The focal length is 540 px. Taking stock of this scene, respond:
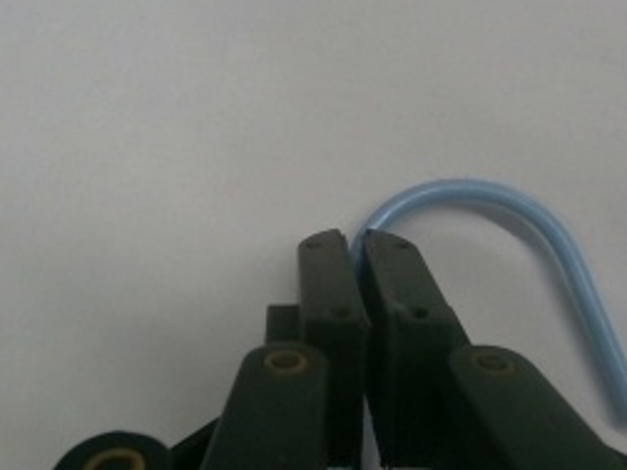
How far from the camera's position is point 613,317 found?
0.11 metres

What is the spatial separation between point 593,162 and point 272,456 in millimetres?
99

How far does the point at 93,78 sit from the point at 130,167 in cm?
2.5

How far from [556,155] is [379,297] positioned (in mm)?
65

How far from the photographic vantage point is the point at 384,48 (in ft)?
0.41

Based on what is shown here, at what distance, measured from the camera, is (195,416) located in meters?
0.11

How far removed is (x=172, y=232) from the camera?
11.7 centimetres

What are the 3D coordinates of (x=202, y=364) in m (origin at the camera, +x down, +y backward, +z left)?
(0.026, -0.110, 0.023)

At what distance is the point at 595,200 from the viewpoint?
4.58 inches

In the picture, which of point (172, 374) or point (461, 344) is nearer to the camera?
point (461, 344)

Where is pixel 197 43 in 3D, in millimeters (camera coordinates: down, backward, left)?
(-45, -128, 27)

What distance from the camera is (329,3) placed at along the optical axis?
129 mm

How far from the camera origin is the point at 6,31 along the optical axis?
0.13 metres

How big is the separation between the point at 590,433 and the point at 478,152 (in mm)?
73

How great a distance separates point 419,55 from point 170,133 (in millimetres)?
59

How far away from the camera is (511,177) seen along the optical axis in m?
0.12

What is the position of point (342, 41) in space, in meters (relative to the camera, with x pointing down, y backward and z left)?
(-0.045, -0.127, -0.007)

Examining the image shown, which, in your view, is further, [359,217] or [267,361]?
[359,217]

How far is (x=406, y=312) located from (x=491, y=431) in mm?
20

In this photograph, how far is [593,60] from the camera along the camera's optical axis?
0.407 feet
